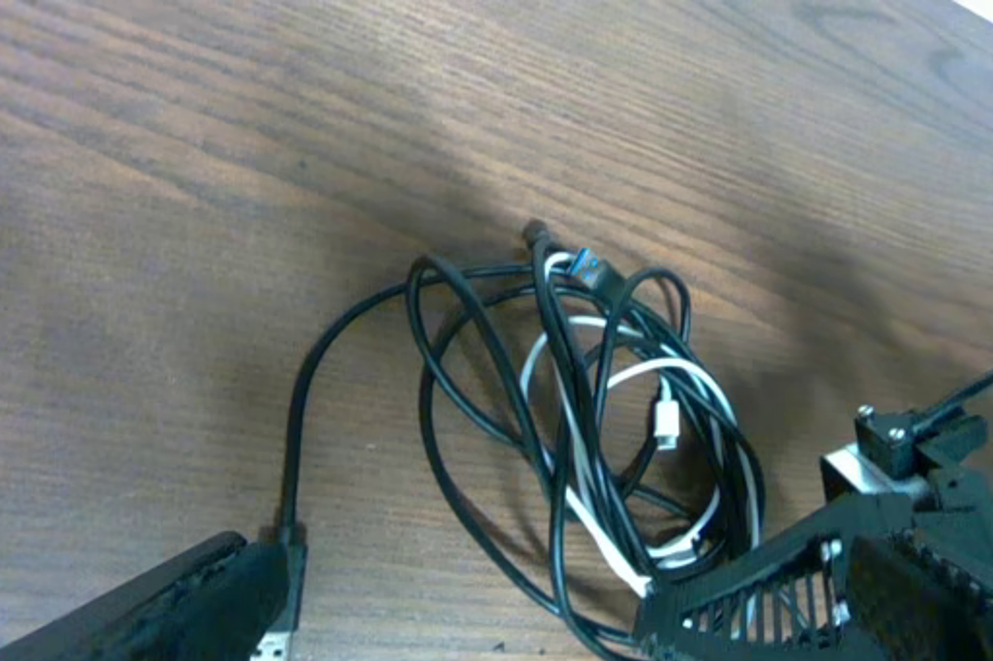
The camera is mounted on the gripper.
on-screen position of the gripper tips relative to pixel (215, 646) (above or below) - Above
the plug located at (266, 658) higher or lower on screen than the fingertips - Lower
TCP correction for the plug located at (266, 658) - Left by 4.1 cm, then down by 0.4 cm
